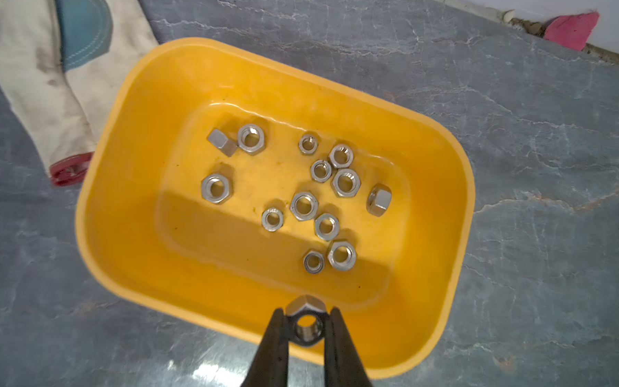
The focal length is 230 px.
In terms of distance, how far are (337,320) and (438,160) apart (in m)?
0.14

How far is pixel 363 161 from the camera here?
21.9 cm

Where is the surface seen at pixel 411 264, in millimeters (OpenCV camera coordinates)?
(88, 57, 202)

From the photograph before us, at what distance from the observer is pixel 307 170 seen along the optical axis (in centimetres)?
21.3

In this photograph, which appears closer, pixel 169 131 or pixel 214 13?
pixel 169 131

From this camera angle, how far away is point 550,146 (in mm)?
240

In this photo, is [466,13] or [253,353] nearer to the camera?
[253,353]

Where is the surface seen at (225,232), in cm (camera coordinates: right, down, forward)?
(-7.5, 3.2, 20.5)

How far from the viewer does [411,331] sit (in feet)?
0.55

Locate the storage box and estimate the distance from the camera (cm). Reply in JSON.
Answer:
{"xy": [142, 77], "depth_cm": 15.3}

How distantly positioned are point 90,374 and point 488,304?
0.36 meters

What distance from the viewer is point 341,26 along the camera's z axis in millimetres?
230

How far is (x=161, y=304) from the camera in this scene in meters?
0.14

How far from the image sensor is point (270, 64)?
0.524ft

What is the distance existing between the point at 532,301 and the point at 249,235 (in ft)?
0.90

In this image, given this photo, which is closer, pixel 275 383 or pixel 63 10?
pixel 275 383

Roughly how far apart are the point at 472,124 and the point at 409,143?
0.317 feet

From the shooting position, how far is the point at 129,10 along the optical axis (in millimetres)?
201
